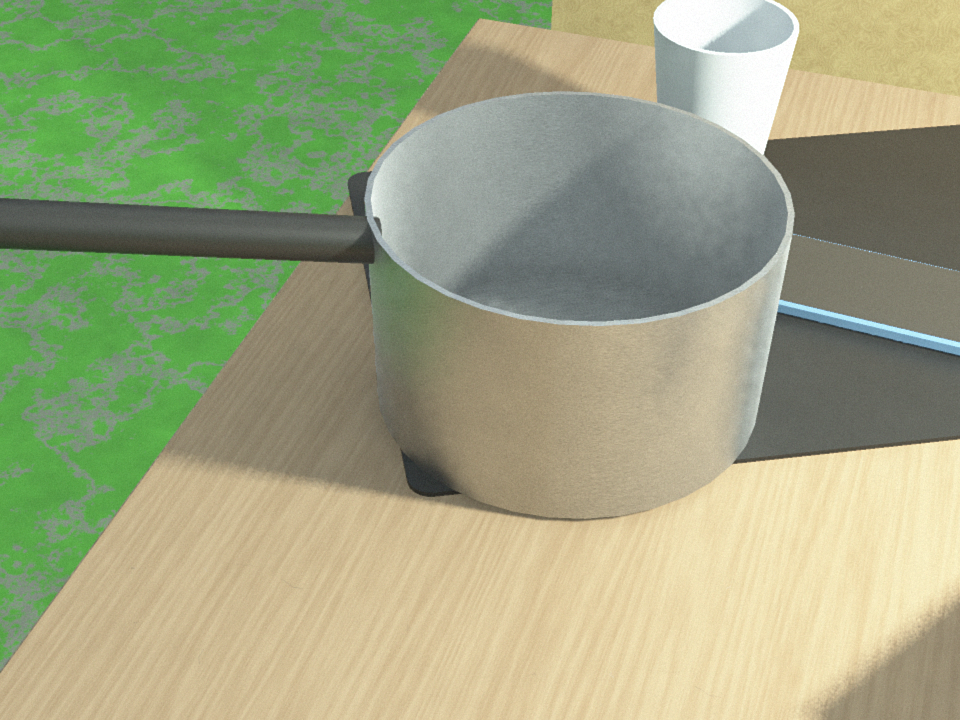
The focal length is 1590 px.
farther item, the pot at 535,247 vs the point at 232,159	The point at 232,159
range the pot at 535,247 to the point at 217,299	1183 mm
depth to the cup at 719,76	888 mm
distance from camera to the point at 516,463	721 mm
